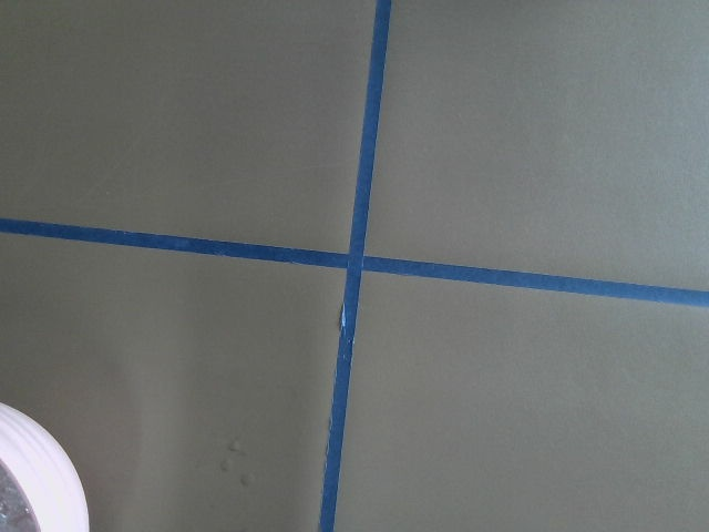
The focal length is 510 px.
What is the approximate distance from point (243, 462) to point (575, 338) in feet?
0.789

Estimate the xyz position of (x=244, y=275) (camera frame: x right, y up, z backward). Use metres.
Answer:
(-0.077, -0.008, -0.353)

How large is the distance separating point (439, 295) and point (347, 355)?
7.5 centimetres

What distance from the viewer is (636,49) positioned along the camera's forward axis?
340mm

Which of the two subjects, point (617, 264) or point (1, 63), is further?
point (1, 63)

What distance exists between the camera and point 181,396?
0.355 meters

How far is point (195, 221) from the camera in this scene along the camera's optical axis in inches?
13.98

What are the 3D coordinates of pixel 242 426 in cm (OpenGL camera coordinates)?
(-7.8, -11.1, -35.2)

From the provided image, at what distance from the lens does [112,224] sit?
1.175 ft

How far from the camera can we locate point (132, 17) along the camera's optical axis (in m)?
0.358

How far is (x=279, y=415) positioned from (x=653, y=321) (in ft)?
0.846

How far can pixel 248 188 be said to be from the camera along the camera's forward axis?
0.353 metres

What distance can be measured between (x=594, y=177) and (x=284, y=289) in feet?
0.726

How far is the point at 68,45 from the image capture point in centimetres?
36.0

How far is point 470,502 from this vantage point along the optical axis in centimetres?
34.4

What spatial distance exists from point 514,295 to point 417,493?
149 mm

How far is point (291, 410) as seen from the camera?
0.351 metres

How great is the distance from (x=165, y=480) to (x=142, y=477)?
17 millimetres

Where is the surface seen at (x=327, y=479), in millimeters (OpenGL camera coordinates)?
(-19, -147, -349)
